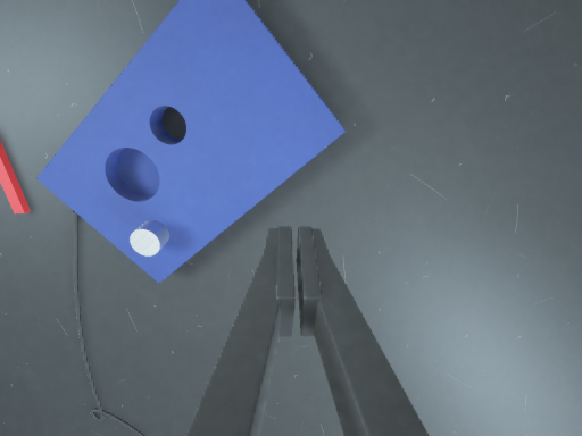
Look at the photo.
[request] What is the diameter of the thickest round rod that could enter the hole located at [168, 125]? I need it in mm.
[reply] 23
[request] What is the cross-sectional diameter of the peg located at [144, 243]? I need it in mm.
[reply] 21
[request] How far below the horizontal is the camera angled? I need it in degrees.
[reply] 66
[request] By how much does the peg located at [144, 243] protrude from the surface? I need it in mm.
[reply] 15
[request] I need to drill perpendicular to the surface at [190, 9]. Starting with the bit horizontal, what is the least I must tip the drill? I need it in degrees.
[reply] 90
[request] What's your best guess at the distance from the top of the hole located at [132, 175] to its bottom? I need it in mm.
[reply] 14
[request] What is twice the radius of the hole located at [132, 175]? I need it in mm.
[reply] 37
